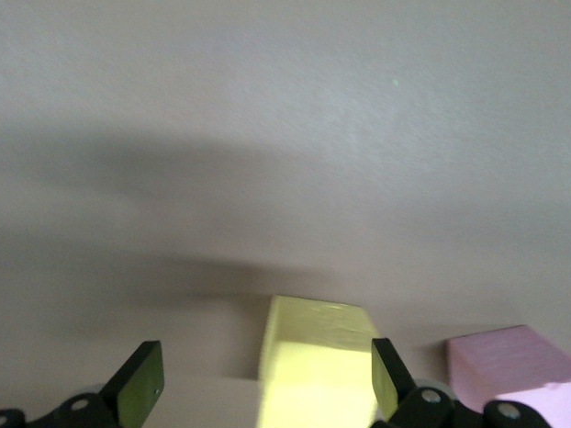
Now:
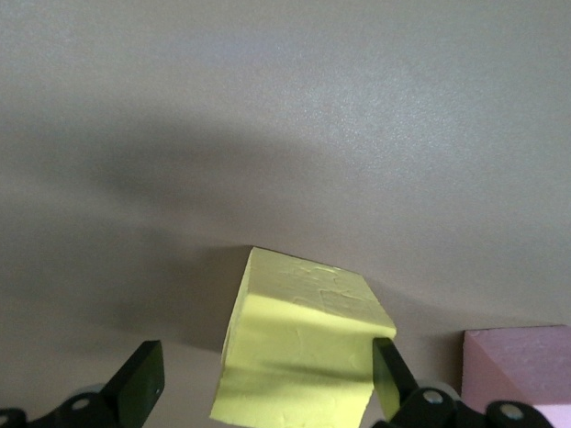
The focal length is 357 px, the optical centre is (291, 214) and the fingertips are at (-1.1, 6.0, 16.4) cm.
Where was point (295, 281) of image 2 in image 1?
[313, 323]
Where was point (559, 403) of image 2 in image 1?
[517, 391]
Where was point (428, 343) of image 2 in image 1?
[418, 353]
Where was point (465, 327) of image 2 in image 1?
[447, 336]
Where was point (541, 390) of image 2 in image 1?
[505, 383]
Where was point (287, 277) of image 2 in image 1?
[307, 321]
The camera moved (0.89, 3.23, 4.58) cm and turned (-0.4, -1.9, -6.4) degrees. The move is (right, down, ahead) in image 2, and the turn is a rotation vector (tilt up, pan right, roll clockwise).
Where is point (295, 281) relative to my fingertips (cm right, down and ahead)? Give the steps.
Same point in image 1: (313, 323)
Lens distortion: small
Corrected for the turn = (313, 323) rotated by (0.4, 1.9, 6.4) degrees = (313, 323)
Shift in y = 323 - 281 = 42 px
Pixels from centre = 323 - 214 = 109 px
Depth = (focal length * move down - pixels from centre * move ahead) / shift = (357 * 3.23 - 109 * 4.58) / 42 = (1153.11 - 499.22) / 42 = 653.89 / 42 = 15.6 cm
Right of the camera = (x - centre x) * depth / focal length = (295 - 291) * 15.6 / 357 = 0.2 cm
Down from the camera = (y - centre y) * depth / focal length = (281 - 214) * 15.6 / 357 = 2.9 cm
Offset = (right, down, depth) - fingertips = (0.2, 2.9, 15.6) - (-1.1, 6.0, 16.4) = (1.3, -3.1, -0.8) cm
Between the fingers? no
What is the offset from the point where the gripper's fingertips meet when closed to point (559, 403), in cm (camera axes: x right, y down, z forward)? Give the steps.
Same point in image 1: (517, 391)
Lens distortion: small
Corrected for the turn = (517, 391) rotated by (0.4, 1.9, 6.4) degrees = (511, 417)
Shift in x = 511 - 559 = -48 px
Pixels from centre = 511 - 291 = 220 px
Depth = (focal length * move right - pixels from centre * move ahead) / shift = (357 * 0.89 - 220 * 4.58) / (-48) = (317.73 - 1007.6) / (-48) = -689.87 / (-48) = 14.4 cm
Right of the camera = (x - centre x) * depth / focal length = (559 - 291) * 14.4 / 357 = 10.8 cm
Down from the camera = (y - centre y) * depth / focal length = (403 - 214) * 14.4 / 357 = 7.6 cm
Offset = (right, down, depth) - fingertips = (10.8, 7.6, 14.4) - (-1.1, 6.0, 16.4) = (11.9, 1.6, -2.0) cm
Between the fingers? no
